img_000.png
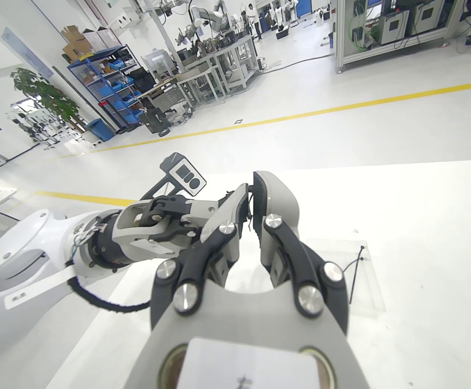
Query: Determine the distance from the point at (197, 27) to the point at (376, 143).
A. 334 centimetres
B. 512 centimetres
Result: A
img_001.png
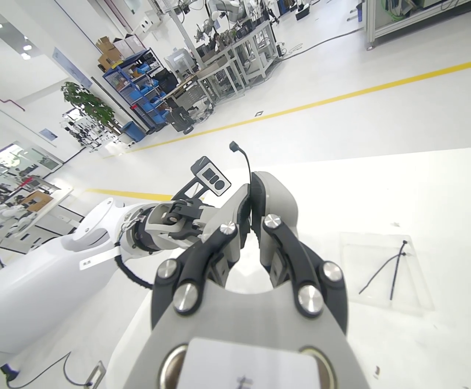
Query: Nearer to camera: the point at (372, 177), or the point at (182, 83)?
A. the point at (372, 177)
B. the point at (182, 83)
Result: A
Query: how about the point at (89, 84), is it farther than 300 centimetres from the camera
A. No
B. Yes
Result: B
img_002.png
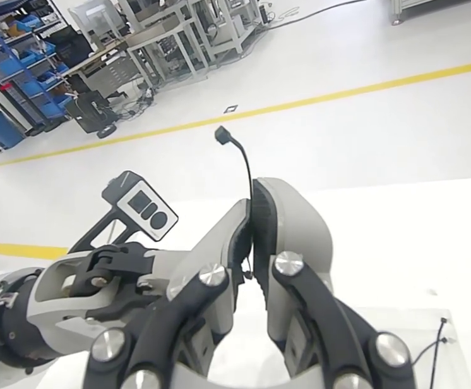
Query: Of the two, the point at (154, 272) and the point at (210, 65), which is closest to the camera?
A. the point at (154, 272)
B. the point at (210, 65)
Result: A
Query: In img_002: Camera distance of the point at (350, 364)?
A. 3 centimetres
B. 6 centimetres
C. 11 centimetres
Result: B
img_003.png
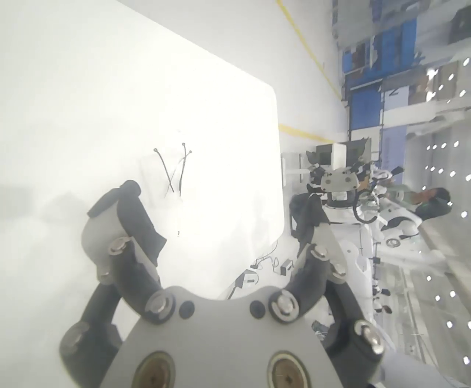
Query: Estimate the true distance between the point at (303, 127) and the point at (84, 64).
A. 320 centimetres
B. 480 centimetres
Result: A
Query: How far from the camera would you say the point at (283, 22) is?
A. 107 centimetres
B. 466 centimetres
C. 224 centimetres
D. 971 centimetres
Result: C
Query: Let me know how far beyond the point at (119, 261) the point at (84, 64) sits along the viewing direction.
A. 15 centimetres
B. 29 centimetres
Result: A
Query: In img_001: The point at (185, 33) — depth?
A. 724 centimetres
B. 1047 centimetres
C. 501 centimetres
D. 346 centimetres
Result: D
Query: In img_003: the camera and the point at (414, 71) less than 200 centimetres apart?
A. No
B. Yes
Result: A
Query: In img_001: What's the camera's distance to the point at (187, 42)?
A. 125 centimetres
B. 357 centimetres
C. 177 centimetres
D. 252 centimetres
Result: B
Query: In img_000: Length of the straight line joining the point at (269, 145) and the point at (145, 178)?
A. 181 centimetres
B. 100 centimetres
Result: A
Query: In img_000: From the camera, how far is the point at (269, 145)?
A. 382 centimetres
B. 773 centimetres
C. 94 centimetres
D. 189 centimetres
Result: D
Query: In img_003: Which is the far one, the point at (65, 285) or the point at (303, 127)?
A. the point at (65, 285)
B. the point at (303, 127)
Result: B
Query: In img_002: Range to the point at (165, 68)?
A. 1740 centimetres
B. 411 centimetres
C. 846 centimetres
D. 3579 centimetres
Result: B
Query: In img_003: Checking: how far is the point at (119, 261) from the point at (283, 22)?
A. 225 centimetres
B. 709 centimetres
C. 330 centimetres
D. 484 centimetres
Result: C
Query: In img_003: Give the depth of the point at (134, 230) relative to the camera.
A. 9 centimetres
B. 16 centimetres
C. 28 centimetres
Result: A
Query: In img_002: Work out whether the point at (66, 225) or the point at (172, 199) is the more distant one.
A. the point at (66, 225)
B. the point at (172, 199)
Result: A
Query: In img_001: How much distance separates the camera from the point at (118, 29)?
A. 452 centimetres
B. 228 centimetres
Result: A
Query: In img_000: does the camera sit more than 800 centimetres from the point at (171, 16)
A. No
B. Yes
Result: A
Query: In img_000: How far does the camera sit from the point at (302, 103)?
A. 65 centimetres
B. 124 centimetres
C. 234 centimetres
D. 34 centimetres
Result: C
